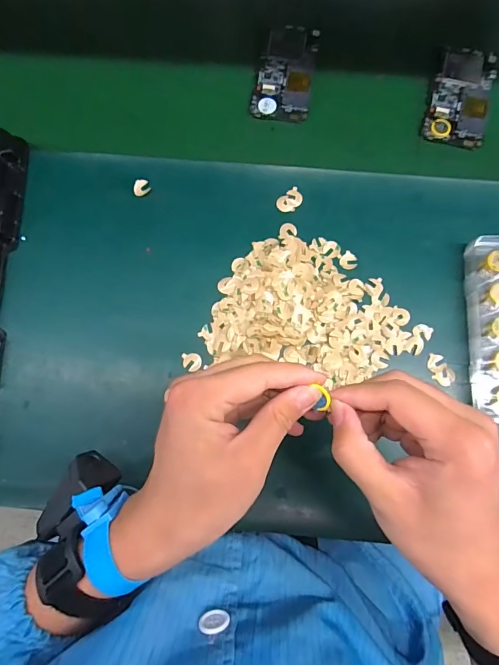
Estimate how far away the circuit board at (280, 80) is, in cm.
45.2
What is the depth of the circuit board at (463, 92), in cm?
44.1
